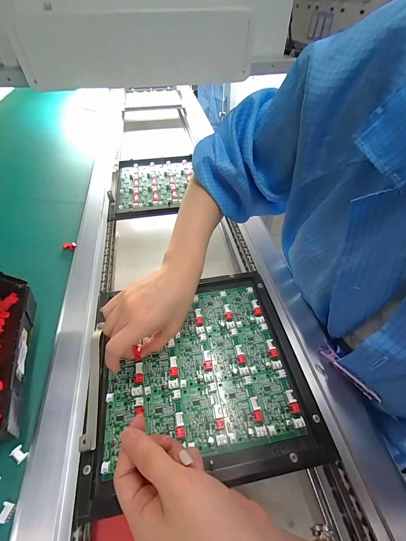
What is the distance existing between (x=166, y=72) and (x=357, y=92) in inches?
23.56

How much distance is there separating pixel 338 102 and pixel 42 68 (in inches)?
21.98

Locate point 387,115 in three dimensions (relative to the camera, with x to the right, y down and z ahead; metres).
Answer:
(0.126, -0.106, 0.170)

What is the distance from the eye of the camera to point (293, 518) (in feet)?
0.93

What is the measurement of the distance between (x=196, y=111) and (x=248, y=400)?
0.90 m

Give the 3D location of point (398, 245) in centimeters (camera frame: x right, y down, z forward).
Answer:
(13.9, -1.8, 17.7)

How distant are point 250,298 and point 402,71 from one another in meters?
0.27

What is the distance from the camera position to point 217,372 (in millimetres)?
288

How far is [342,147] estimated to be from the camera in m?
0.23

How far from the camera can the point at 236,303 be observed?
13.91 inches

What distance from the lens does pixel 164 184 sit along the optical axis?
56.1 centimetres

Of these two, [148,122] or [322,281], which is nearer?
[322,281]

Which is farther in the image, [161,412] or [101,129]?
[101,129]

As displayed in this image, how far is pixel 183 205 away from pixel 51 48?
0.44m

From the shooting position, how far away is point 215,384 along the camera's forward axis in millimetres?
276

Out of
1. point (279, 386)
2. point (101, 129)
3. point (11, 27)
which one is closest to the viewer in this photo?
point (279, 386)

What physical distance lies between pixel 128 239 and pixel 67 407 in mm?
497

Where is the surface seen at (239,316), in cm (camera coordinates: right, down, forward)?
(5.1, 6.3, 34.0)

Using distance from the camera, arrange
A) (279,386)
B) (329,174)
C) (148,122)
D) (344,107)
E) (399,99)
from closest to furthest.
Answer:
1. (399,99)
2. (344,107)
3. (329,174)
4. (279,386)
5. (148,122)

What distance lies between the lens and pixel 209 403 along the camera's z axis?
10.56 inches

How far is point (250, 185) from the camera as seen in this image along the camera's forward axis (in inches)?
12.63

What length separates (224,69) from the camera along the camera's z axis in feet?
2.26

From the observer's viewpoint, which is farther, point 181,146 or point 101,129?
point 181,146
